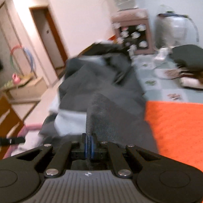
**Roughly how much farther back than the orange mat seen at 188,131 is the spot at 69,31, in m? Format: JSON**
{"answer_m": 0.81}

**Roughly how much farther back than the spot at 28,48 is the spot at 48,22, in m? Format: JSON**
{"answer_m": 0.72}

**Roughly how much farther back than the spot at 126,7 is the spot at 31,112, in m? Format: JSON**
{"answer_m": 1.48}

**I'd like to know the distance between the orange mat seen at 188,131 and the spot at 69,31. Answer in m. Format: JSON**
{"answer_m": 1.28}

